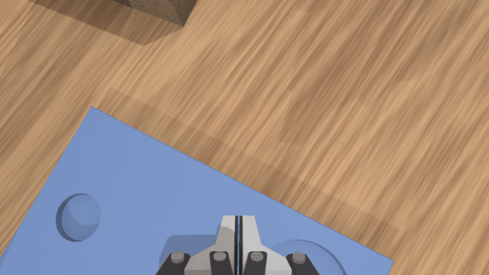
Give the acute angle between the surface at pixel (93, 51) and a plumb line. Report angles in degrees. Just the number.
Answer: 90
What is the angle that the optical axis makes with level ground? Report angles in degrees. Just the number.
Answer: 78
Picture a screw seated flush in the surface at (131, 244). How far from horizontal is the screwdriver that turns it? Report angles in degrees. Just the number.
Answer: 90
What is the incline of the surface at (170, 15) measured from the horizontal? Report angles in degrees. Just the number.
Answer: 90
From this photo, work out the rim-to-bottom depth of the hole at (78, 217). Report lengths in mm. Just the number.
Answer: 5
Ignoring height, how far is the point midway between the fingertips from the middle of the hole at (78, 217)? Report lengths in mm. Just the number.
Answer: 98
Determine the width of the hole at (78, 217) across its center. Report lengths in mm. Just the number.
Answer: 28
